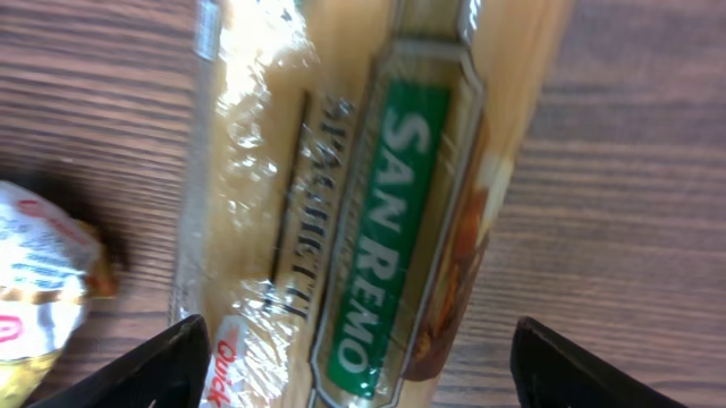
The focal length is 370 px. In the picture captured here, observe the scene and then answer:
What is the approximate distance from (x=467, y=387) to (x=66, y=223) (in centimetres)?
14.5

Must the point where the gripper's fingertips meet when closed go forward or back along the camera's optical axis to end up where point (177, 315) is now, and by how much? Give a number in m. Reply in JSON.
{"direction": "forward", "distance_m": 0.039}

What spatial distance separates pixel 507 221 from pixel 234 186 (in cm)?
8.3

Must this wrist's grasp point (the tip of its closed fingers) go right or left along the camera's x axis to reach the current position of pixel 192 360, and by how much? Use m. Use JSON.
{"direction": "left", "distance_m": 0.039}

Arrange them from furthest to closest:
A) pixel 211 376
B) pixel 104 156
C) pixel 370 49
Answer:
1. pixel 104 156
2. pixel 211 376
3. pixel 370 49

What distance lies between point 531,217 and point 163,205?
12.0cm

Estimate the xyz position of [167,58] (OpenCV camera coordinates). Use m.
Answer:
(-0.057, -0.043, 0.108)

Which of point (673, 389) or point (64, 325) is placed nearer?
point (64, 325)

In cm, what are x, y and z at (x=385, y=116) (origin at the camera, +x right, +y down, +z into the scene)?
(0.5, -1.6, 6.7)

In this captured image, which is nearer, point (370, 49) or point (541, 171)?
point (370, 49)

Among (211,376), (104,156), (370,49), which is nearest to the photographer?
(370,49)

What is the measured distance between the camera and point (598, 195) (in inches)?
4.42

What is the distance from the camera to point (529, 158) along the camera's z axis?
0.362 ft

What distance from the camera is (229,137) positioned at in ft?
0.253

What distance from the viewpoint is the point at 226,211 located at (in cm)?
8.3

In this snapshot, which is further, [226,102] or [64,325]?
[64,325]

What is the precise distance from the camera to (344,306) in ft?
0.261

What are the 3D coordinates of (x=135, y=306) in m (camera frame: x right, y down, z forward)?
(-0.083, 0.039, 0.135)

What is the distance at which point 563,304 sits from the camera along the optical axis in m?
0.124

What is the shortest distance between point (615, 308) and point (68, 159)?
0.189 metres

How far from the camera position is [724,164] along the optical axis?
108mm

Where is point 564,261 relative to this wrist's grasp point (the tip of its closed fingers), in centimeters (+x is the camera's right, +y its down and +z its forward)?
(6.7, -1.6, 2.5)

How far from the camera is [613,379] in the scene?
63 millimetres

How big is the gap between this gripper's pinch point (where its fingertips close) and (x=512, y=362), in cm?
4.1

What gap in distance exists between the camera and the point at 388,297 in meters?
0.075

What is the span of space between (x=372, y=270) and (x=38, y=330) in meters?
0.094
